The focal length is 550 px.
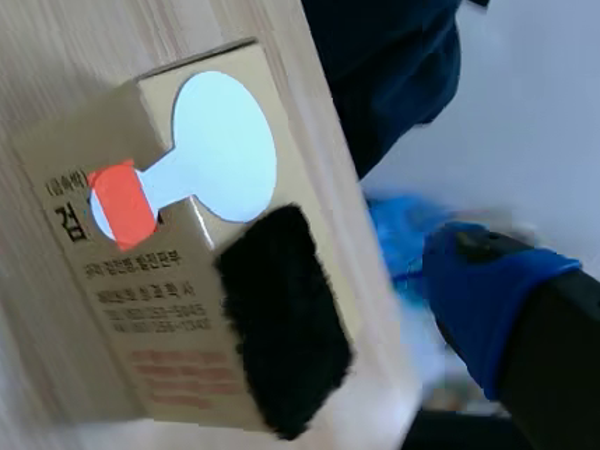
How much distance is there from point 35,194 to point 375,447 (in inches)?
16.13

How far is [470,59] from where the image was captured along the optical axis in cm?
138.1

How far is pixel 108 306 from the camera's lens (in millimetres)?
288

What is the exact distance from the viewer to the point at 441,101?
69.0cm

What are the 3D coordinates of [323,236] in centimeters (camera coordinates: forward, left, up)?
(31.9, -1.3, -0.7)

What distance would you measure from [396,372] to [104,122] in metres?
0.45

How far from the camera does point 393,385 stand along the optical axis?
583 mm

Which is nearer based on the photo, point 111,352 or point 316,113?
point 111,352

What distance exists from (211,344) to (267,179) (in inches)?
3.33

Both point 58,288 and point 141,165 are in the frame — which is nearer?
point 141,165

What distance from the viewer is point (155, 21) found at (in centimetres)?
36.4

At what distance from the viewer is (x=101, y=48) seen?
0.32 m

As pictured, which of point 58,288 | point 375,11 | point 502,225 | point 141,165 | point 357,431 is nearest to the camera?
point 141,165

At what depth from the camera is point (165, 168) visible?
0.724ft

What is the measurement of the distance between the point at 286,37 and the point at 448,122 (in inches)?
47.68

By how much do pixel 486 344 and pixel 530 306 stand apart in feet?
0.04

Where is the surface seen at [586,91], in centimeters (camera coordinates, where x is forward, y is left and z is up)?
(143.5, -71.9, 33.6)

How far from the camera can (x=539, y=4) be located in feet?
3.98

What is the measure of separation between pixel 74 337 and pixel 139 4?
0.715 ft

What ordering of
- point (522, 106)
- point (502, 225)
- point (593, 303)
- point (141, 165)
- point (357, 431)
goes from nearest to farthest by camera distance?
point (593, 303)
point (141, 165)
point (357, 431)
point (522, 106)
point (502, 225)

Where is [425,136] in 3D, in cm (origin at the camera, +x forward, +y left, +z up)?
(169.0, -37.6, 26.8)

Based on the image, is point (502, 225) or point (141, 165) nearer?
point (141, 165)

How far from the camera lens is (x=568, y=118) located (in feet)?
5.05
